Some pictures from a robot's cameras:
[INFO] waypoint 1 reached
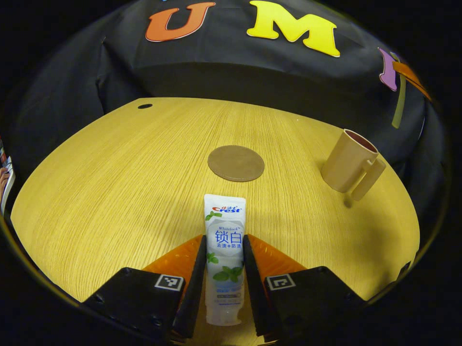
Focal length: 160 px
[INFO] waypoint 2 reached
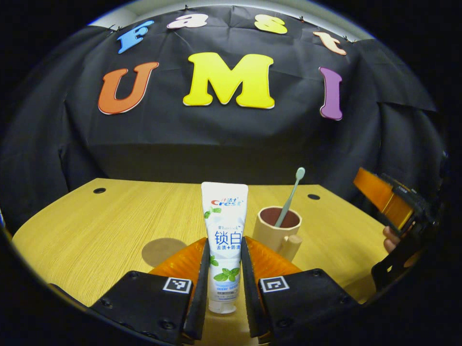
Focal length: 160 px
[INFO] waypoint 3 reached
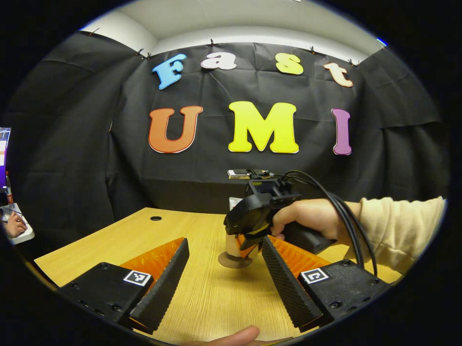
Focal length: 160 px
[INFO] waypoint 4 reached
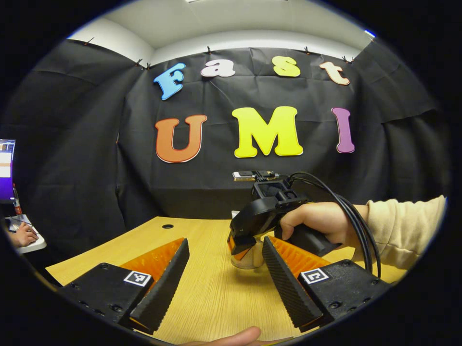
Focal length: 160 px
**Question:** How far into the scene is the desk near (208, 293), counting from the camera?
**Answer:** ~23.0 cm.

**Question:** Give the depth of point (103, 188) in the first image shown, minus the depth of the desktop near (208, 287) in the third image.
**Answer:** -4.7 cm.

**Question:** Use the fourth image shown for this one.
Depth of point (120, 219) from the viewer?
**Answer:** ~69.0 cm.

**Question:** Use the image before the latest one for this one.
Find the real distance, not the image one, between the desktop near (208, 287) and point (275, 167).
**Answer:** ~62.8 cm.

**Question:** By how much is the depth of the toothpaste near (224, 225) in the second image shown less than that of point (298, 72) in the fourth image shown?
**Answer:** 64.1 cm.

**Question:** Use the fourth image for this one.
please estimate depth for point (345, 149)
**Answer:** ~68.5 cm.

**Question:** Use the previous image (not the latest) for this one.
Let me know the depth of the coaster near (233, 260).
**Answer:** ~34.5 cm.

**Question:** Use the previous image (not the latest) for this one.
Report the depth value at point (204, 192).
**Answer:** ~73.5 cm.

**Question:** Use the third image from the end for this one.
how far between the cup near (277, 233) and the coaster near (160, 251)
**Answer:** ~22.4 cm.

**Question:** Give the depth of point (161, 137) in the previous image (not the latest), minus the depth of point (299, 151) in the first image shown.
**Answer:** 36.2 cm.

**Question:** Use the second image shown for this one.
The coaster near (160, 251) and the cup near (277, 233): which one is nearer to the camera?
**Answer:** The cup.

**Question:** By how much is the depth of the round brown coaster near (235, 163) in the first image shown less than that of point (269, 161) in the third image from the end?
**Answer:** 33.2 cm.

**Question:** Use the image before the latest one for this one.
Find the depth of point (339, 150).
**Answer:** ~69.2 cm.

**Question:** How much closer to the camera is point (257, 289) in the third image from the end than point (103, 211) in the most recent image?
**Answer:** 54.0 cm.

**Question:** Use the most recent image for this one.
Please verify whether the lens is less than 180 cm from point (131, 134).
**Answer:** Yes.

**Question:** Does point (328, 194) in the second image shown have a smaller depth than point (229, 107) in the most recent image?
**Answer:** Yes.

